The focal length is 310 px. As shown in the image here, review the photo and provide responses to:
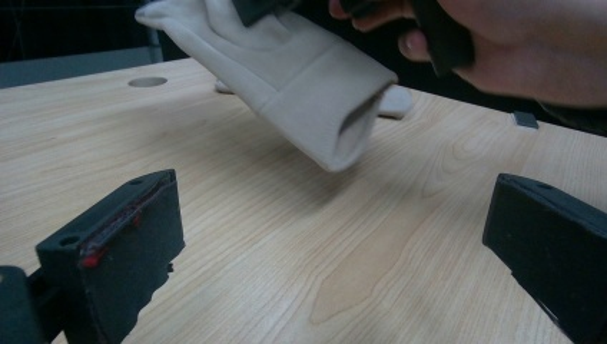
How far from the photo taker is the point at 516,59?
0.153 meters

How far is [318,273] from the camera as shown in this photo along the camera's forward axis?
0.535ft

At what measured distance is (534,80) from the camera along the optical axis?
15.4 centimetres

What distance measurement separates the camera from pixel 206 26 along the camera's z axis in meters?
0.218

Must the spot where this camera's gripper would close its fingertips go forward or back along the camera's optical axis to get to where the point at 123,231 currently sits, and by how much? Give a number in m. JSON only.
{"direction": "back", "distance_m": 0.048}

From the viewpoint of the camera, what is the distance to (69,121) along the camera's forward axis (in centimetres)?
31.0

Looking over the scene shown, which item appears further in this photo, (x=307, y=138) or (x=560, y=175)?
(x=560, y=175)

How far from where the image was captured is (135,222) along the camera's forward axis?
0.070m

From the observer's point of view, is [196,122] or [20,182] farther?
[196,122]

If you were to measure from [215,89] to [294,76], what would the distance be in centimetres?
24.2

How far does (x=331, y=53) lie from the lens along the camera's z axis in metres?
0.206

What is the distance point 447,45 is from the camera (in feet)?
0.553

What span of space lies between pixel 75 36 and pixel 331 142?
1407 mm

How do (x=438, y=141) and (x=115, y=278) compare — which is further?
(x=438, y=141)

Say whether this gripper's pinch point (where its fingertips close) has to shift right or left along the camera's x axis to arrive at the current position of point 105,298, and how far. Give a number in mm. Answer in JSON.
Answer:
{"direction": "left", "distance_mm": 49}

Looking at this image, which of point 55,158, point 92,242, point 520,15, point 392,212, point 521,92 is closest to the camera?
point 92,242

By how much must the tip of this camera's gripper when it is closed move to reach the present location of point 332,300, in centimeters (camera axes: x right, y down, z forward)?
(0.4, 5.4, 3.6)

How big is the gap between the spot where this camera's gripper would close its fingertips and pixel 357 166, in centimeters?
14.7

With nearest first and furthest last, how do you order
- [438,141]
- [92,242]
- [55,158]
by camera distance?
[92,242] < [55,158] < [438,141]

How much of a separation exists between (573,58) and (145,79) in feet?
1.535

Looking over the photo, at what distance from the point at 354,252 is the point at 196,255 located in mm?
88

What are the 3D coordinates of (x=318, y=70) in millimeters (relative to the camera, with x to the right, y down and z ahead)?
(10, -66, 203)

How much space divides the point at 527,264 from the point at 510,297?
100mm

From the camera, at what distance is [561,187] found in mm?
241

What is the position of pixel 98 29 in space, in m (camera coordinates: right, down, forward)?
(-0.800, -0.556, 1.198)

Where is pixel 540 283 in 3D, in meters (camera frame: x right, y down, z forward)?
(0.056, 0.026, 0.073)

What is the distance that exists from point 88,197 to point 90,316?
0.605 ft
